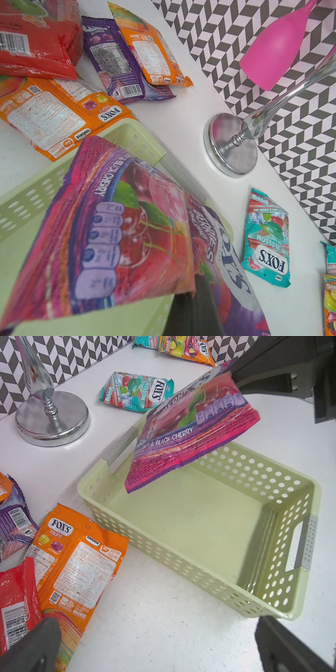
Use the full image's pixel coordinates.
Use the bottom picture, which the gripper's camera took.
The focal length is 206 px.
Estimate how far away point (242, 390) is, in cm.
20.9
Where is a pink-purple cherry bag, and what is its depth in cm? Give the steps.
Pixel: (190, 427)
Edges: (131, 465), (240, 392)
Size in pixels = √((240 − 131)² + (465 − 392)²) = 131 px
True size ≈ 12.7 cm
Depth = focal length × true size ÷ size in pixels = 206 × 12.7 ÷ 131 = 20.0 cm
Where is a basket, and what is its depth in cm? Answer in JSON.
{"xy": [187, 562], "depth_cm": 24.5}
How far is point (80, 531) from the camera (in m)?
0.298
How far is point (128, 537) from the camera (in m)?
0.298
